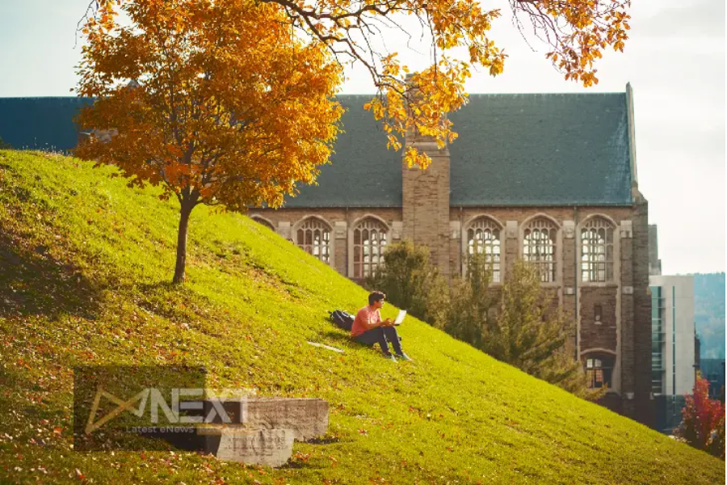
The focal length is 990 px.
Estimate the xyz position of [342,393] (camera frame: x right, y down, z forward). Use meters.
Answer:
(-0.33, 2.40, 15.75)

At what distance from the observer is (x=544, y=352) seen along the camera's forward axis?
1320 inches

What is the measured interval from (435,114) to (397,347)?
647cm

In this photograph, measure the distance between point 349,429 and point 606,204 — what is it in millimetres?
32471

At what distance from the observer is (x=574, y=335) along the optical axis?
4341 centimetres

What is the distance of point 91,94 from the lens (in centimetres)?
1642

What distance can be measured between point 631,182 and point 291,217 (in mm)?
15237

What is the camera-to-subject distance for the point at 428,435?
48.0ft

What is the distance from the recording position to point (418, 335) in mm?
23812

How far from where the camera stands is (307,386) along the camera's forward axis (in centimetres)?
1529

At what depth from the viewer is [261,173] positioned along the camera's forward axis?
16516 mm

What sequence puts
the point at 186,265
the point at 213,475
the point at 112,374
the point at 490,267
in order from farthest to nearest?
the point at 490,267 > the point at 186,265 > the point at 112,374 > the point at 213,475

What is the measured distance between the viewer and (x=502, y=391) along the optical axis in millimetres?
20031

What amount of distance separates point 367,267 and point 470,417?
91.2 ft

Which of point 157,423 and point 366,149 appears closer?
point 157,423

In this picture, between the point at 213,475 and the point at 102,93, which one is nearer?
the point at 213,475

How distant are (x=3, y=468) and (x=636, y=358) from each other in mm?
37415

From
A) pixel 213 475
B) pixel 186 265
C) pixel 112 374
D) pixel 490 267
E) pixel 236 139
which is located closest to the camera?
pixel 213 475

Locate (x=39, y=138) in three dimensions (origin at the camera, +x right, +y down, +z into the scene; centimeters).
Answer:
(-1482, -475, 4534)

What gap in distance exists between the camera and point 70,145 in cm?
4559

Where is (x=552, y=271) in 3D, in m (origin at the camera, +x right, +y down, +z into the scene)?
(8.48, 1.28, 44.31)

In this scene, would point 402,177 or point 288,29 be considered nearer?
point 288,29

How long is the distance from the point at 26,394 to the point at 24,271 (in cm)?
447
